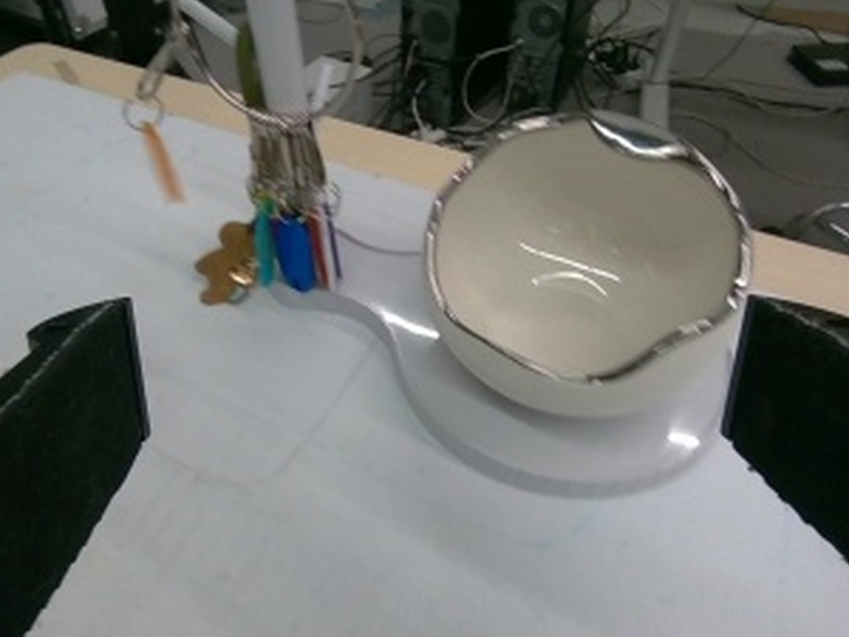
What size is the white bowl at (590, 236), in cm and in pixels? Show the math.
True size ≈ 12.1 cm
Edges: (428, 263), (748, 263)
Size in the image = 748 - 428 = 320 px
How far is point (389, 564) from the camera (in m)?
0.251
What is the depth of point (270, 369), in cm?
32.3
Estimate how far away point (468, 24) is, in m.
1.513
